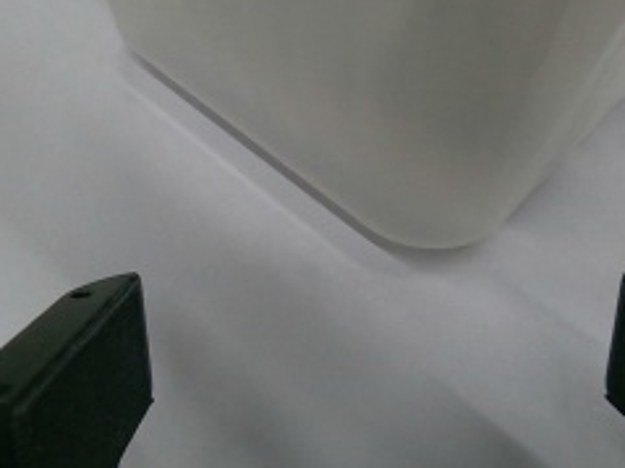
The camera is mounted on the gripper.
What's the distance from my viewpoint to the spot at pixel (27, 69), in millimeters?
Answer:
169 mm
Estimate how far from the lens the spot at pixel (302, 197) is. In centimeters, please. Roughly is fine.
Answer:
15 cm
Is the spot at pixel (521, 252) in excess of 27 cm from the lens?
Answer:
no
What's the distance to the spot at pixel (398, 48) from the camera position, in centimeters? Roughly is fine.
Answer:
9 cm
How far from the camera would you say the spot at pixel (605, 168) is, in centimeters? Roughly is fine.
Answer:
16 cm
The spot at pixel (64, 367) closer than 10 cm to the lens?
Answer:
yes
